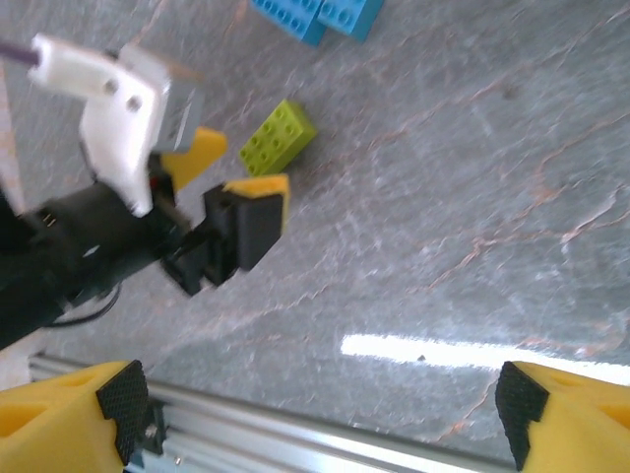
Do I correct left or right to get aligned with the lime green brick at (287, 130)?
left
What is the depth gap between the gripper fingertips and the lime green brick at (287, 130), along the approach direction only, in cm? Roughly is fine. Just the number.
23
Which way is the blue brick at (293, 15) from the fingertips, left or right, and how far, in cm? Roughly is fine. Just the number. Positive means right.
-2
